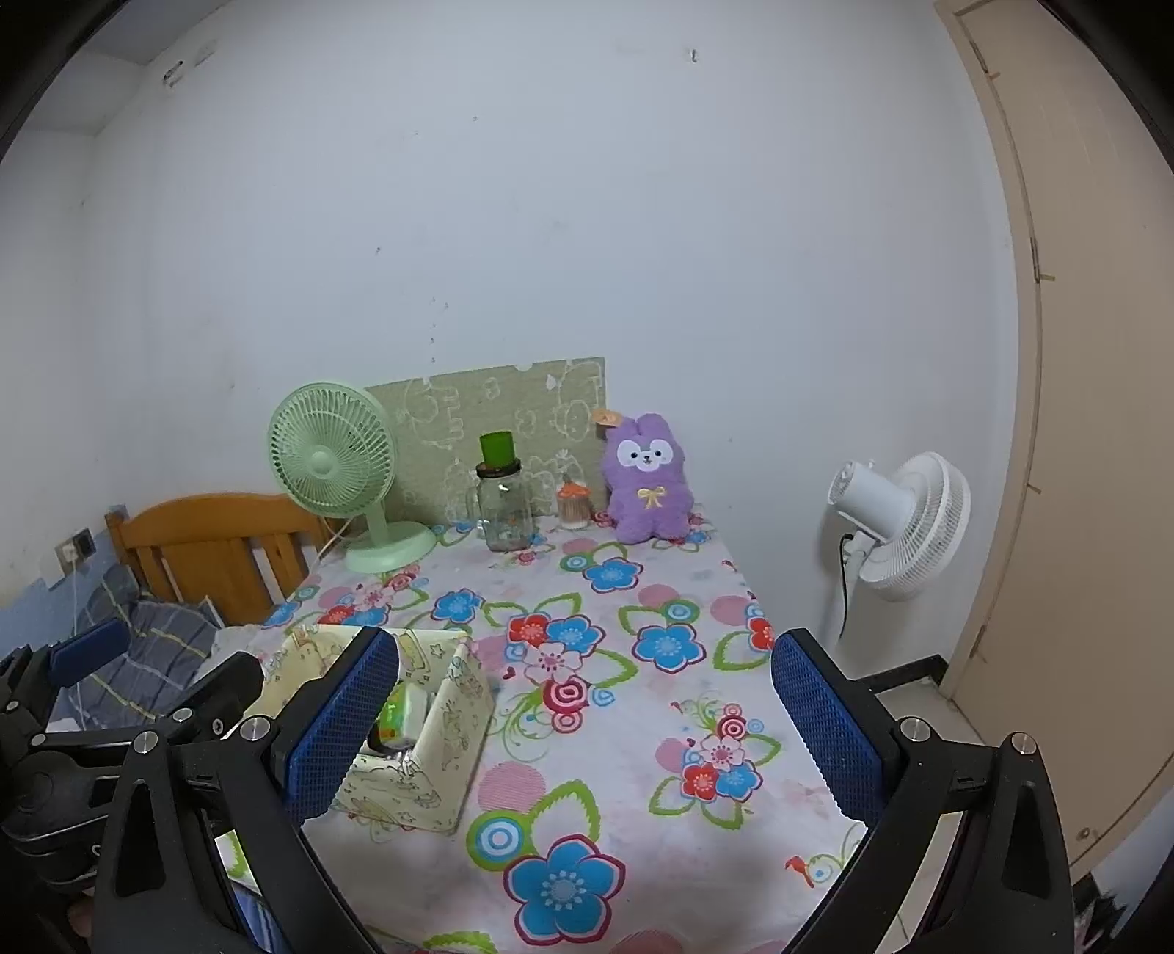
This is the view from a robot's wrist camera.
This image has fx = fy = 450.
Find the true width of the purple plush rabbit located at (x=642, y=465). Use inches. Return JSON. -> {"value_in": 4.8}
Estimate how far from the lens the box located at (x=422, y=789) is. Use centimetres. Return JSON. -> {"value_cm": 24.7}
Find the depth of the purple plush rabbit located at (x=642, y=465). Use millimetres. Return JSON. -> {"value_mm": 716}
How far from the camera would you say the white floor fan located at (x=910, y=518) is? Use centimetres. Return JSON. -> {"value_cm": 64.5}
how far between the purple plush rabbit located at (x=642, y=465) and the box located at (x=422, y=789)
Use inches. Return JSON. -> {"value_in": 22.5}
